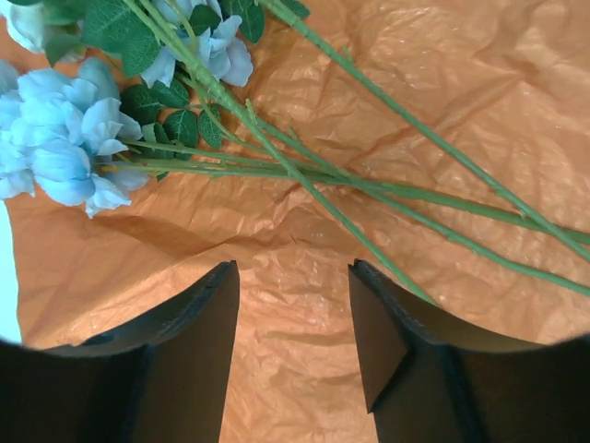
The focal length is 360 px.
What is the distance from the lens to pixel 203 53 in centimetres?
20.8

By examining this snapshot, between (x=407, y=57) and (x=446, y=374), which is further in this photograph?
(x=407, y=57)

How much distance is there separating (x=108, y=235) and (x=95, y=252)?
0.052 feet

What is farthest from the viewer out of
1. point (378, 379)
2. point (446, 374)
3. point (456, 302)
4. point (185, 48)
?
point (456, 302)

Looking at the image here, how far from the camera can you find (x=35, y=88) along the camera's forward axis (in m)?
0.213

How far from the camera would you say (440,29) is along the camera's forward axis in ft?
0.679

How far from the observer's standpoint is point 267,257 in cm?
24.7

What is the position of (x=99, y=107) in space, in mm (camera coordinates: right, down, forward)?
(-117, -71, 212)

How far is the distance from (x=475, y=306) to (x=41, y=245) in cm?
33.4

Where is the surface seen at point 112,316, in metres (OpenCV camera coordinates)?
(-0.134, 0.066, 0.263)

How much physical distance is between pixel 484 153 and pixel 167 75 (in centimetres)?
20.0

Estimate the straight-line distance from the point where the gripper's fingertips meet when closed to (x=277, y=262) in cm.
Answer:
10.0

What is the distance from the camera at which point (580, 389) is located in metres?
0.033

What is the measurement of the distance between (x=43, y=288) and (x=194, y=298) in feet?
0.805

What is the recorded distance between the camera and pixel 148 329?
7.9cm

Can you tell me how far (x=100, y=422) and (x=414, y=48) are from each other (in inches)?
9.14

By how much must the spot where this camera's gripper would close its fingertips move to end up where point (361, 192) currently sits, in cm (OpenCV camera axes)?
(4.5, -4.0, 8.7)

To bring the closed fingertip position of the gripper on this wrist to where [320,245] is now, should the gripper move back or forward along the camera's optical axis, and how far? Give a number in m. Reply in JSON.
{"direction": "forward", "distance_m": 0.096}

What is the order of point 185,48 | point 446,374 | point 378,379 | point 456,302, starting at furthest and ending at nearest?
point 456,302 > point 185,48 > point 378,379 > point 446,374

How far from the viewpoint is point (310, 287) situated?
0.828ft

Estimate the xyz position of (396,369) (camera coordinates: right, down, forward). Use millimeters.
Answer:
(23, 32, 81)

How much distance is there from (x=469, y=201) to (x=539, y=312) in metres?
0.086

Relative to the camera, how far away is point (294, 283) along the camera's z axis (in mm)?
252

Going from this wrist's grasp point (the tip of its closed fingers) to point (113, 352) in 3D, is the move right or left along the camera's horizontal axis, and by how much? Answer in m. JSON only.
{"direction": "left", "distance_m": 0.029}

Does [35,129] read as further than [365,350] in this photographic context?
Yes

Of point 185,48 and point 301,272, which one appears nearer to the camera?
point 185,48

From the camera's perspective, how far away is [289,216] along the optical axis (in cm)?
24.8
